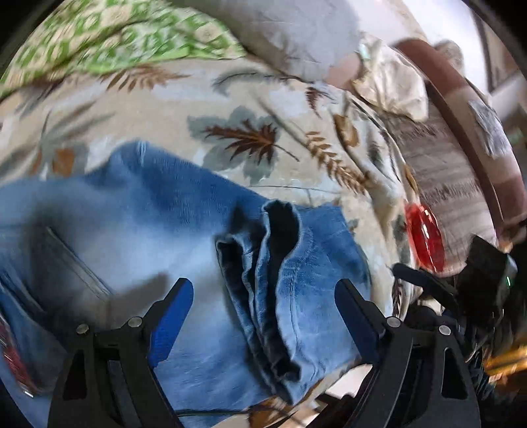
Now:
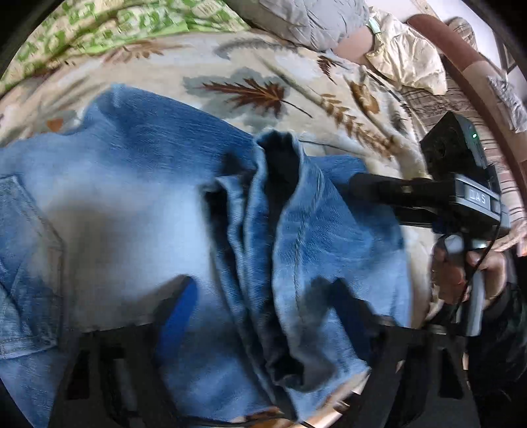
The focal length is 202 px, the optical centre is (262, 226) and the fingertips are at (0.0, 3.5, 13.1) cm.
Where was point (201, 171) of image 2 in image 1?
[215, 225]
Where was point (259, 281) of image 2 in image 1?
[263, 309]
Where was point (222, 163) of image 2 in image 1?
[231, 217]
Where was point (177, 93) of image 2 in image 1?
[183, 138]
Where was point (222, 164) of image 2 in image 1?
[231, 217]
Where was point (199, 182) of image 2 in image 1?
[214, 234]
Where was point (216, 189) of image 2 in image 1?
[229, 242]
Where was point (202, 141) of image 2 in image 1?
[217, 200]
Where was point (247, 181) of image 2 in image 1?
[256, 239]
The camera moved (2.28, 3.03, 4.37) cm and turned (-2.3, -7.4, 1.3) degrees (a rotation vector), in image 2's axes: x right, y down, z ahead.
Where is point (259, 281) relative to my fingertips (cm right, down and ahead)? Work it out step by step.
Match in image 1: (263, 309)
Lens distortion: small
With the camera's turn undone = (263, 309) rotated by (2.3, 7.4, -1.3) degrees = (291, 300)
Parallax in x = 291 - 259 = 32 px
Pixels from centre = 291 - 262 = 29 px
Depth = (focal length * move right - pixels from centre * move ahead) / parallax = (202 * 2.28 - 29 * 4.37) / 32 = (460.56 - 126.73) / 32 = 333.83 / 32 = 10.4 cm
Right of the camera = (x - centre x) * depth / focal length = (259 - 262) * 10.4 / 202 = -0.2 cm
Down from the camera = (y - centre y) * depth / focal length = (281 - 226) * 10.4 / 202 = 2.8 cm
Offset = (right, down, depth) - fingertips = (-0.2, 2.8, 10.4) - (0.0, 3.5, 13.1) = (-0.2, -0.7, -2.7) cm
Between the fingers? maybe
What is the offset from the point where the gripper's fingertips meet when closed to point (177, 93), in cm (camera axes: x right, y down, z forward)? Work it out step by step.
Match in image 1: (183, 138)
Lens distortion: too large to triangulate
Depth ~ 16.1 cm
Right of the camera ~ -8.7 cm
Down from the camera ~ -13.6 cm
Offset = (right, down, depth) - fingertips = (-8.7, -13.6, 16.1) - (0.0, 3.5, 13.1) = (-8.7, -17.1, 3.0) cm
Between the fingers? no
